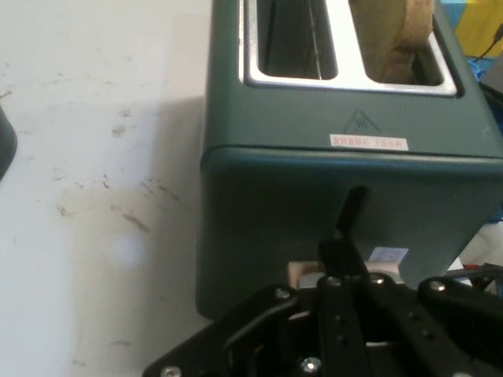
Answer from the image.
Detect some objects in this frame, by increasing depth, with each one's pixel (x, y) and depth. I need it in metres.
1. green toaster: [295, 122], 0.185 m
2. bread slice: [391, 33], 0.232 m
3. green toaster: [8, 143], 0.351 m
4. yellow and blue box: [475, 23], 1.084 m

